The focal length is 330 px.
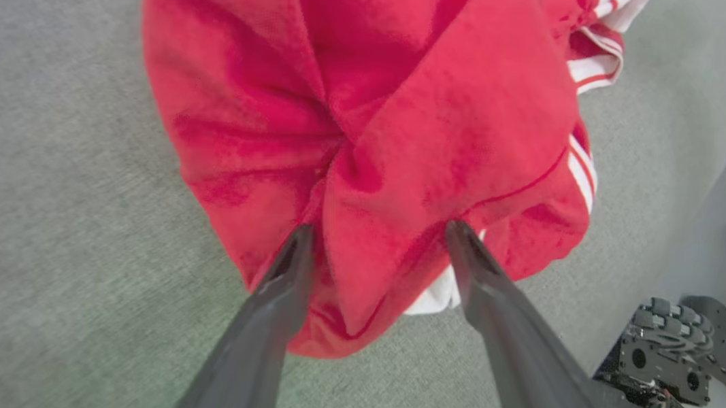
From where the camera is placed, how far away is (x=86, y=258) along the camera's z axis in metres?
0.12

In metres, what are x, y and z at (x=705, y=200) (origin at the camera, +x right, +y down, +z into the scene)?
(0.260, -0.001, 0.228)

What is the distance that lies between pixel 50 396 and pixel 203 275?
5.9cm

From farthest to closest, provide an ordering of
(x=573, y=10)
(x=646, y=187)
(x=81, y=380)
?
(x=646, y=187), (x=573, y=10), (x=81, y=380)

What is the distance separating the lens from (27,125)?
0.12m

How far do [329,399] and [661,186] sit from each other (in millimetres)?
247

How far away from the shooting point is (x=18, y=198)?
0.12 metres

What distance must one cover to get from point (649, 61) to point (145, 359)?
350 mm

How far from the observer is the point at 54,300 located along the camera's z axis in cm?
11.7

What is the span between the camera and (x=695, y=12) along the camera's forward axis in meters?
0.26

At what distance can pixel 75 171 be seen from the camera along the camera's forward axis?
4.94 inches

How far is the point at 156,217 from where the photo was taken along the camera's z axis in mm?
128

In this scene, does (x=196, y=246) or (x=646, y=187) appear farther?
(x=646, y=187)

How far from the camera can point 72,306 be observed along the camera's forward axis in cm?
11.8

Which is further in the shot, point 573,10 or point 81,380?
point 573,10

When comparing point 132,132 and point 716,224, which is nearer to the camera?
point 132,132

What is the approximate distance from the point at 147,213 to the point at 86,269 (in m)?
0.03

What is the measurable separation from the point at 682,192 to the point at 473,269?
9.61 inches

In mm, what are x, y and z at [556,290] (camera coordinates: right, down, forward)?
(103, 46, 173)

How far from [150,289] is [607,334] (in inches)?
8.80

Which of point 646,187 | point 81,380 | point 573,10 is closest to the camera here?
point 81,380

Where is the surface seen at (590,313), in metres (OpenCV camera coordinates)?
(0.126, 0.061, 0.178)

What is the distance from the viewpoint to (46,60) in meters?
0.13
